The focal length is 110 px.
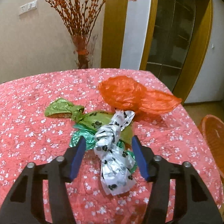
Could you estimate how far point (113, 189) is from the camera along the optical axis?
0.336ft

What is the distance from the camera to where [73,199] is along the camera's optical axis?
0.103 metres

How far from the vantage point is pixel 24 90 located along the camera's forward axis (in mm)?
265

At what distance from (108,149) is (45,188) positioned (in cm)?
11.9

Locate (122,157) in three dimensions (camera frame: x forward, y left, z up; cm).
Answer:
(12.5, -1.4, -5.8)

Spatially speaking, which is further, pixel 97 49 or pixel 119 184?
pixel 97 49

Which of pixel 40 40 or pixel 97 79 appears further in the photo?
pixel 40 40

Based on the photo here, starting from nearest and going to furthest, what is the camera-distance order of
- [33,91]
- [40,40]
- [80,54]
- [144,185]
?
[144,185], [33,91], [80,54], [40,40]

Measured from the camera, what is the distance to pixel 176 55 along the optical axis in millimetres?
1167

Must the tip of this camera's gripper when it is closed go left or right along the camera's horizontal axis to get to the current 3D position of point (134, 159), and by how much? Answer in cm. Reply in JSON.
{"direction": "right", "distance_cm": 3.5}

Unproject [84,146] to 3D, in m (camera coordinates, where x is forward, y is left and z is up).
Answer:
(0.109, 0.030, -0.038)

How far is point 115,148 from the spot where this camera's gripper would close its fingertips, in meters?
0.014

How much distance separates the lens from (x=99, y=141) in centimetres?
12.7

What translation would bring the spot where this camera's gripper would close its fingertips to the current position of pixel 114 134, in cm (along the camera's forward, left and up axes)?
(0.3, -0.7, 0.7)

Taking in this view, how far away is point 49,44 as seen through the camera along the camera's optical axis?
23.06 inches

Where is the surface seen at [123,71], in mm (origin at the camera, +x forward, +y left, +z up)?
(402, -49, 162)

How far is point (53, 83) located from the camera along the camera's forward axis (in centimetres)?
29.9

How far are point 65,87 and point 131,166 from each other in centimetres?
27.4

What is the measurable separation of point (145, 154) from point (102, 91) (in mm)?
129

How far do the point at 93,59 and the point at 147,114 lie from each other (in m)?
0.722

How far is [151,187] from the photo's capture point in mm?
126

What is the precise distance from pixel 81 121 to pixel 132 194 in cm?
14.9

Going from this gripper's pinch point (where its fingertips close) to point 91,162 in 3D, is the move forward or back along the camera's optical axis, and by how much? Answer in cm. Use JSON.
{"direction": "forward", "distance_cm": 1.9}

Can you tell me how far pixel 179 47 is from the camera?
1081 millimetres

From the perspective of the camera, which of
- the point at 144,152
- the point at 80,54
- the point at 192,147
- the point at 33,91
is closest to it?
the point at 144,152

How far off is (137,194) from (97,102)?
0.210 metres

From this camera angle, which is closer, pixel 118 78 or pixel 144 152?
pixel 144 152
